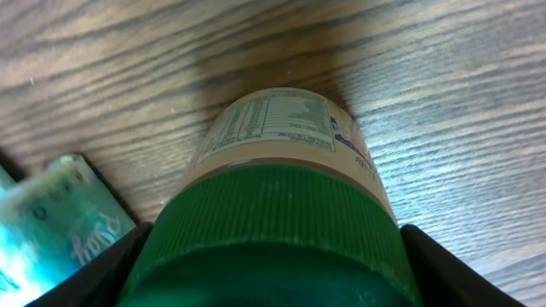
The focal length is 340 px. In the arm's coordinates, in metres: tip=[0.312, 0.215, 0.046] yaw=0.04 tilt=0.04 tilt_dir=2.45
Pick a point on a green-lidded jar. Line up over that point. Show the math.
Green-lidded jar: pixel (275, 234)
Spot straight below the gripper: (291, 150)
Error right in the picture ≈ -0.001 m
Error up in the picture ≈ 0.028 m, ignoring height (the point only appears below the landing spot because of the viewpoint)
Picture right, in the arm's axes = (cos(yaw), sin(yaw)) = (cos(0.04), sin(0.04)) = (0.999, 0.040)
Picture up, in the arm's axes = (-sin(yaw), cos(yaw)) = (-0.040, 0.999)
Move = error right * picture right + error up * picture up = -0.001 * (0.999, 0.040) + 0.028 * (-0.040, 0.999) = (-0.002, 0.028) m
New position = tip + move = (0.312, 0.215) + (-0.002, 0.028) = (0.310, 0.243) m
Distance to move = sqrt((-0.002)^2 + 0.028^2) = 0.028 m
Lined up before moving (within 0.02 m)? 0.028 >= 0.02, so no
